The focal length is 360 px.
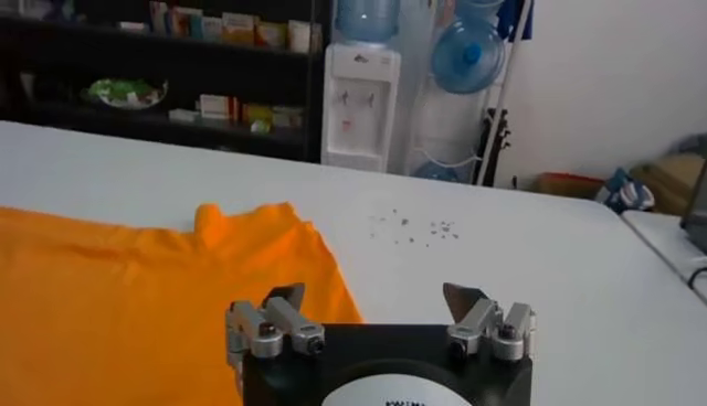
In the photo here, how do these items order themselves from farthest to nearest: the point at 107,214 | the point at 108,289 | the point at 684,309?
the point at 107,214 > the point at 684,309 > the point at 108,289

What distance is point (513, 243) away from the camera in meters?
0.472

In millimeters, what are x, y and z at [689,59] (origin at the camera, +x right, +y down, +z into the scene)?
(1507, -660, 1633)

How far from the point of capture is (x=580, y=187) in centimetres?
189.8

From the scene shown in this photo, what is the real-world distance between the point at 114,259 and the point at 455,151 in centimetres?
179.4

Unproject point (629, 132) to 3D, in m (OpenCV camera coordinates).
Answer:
(1.373, -0.362, 1.814)

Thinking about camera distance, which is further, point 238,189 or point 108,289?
point 238,189

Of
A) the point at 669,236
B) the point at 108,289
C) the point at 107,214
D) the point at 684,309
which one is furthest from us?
the point at 669,236

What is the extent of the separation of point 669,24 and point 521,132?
726mm

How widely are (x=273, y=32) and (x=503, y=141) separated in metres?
1.266

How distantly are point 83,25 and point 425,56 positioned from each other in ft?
5.003

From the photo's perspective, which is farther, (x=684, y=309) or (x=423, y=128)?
(x=423, y=128)

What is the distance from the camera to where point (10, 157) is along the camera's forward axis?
55.8 centimetres

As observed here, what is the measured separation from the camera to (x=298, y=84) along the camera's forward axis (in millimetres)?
1815

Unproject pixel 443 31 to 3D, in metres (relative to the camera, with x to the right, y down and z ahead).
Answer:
(0.340, -0.687, 1.430)

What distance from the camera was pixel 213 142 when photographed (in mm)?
2029

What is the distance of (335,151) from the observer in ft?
5.310

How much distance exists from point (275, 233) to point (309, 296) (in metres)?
0.112

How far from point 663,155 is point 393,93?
4.900 feet

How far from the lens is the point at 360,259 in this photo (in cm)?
41.4

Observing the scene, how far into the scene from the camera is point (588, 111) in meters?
1.787

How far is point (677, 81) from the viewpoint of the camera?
168.1cm

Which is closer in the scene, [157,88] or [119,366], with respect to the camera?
[119,366]
